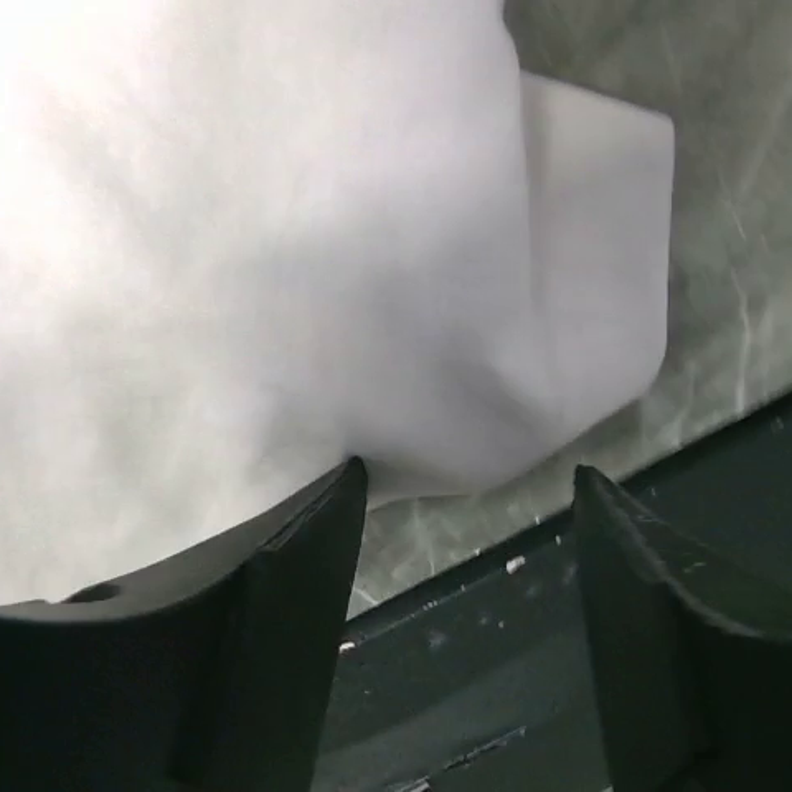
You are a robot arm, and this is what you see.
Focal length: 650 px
Q: What's the lateral misalignment of the white cloth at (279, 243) relative to the jaws? No need to be exact.
A: Just about 3 cm to the left.
Q: What is the depth gap between the gripper fingertips and the white cloth, along the approach direction only? No need to be exact.
A: Something like 2 cm.
